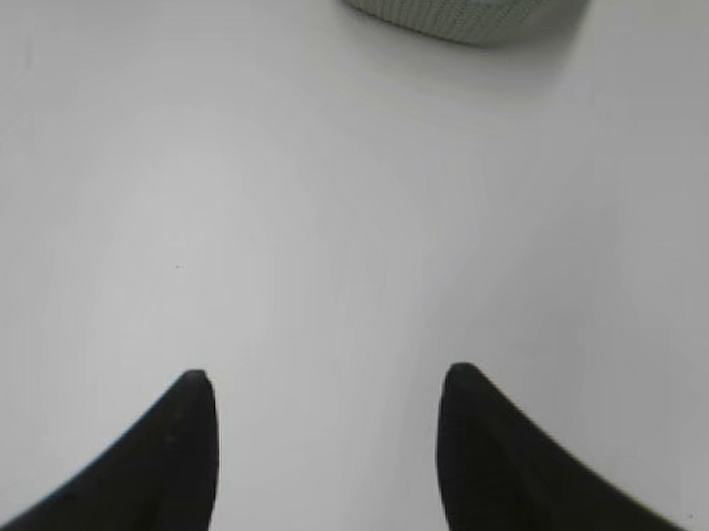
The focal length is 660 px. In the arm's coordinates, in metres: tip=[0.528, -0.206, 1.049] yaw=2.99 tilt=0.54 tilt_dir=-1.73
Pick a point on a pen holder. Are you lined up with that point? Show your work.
Pen holder: pixel (468, 14)
Where the gripper would land: (320, 376)
Gap right in the picture ≈ 0.078 m
Gap up in the picture ≈ 0.190 m
Picture right, in the arm's axes = (cos(yaw), sin(yaw)) = (cos(2.99), sin(2.99)) = (-0.989, 0.151)
Picture up, in the arm's axes = (-sin(yaw), cos(yaw)) = (-0.151, -0.989)
Move = gap right * picture right + gap up * picture up = 0.078 * (-0.989, 0.151) + 0.190 * (-0.151, -0.989) = (-0.106, -0.176) m
New position = tip + move = (0.528, -0.206) + (-0.106, -0.176) = (0.422, -0.382) m
Length of the move = sqrt((-0.106)^2 + (-0.176)^2) = 0.205 m
Lined up (within 0.02 m)? 0.205 >= 0.02, so no
